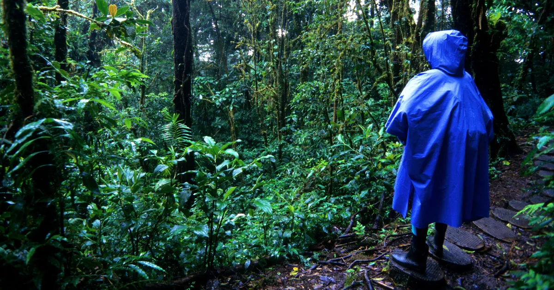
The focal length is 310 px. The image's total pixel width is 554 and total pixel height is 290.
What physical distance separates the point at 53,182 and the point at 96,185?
25 centimetres

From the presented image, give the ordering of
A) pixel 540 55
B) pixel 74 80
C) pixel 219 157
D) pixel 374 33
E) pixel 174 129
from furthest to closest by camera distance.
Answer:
pixel 374 33 > pixel 540 55 > pixel 174 129 > pixel 219 157 > pixel 74 80

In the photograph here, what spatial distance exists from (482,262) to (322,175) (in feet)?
10.8

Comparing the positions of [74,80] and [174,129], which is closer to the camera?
[74,80]

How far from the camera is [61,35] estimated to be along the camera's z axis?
5.18m

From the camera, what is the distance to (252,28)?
392 inches

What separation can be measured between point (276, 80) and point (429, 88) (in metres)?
7.23

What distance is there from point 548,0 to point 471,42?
4.38 ft

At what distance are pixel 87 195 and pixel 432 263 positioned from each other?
2.98m

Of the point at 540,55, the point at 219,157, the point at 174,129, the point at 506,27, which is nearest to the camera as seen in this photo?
the point at 219,157

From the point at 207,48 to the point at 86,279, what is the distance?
14.3 meters

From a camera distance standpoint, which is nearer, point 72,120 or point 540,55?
point 72,120

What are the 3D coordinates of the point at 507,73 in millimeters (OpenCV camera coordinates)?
(6849, -2137, 9078)

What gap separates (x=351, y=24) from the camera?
6.69 m

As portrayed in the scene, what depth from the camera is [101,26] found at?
8.75ft

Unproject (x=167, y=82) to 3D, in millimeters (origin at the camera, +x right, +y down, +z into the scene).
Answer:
(-4496, -2546, 12508)

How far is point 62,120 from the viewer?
68.4 inches

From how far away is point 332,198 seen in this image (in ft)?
15.4

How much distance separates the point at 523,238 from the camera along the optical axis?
300cm

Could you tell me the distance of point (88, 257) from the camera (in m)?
2.26

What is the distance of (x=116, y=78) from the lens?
2.43m

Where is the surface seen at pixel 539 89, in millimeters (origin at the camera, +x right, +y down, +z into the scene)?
(6295, -1334, 7316)

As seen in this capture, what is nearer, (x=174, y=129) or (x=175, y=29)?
(x=174, y=129)
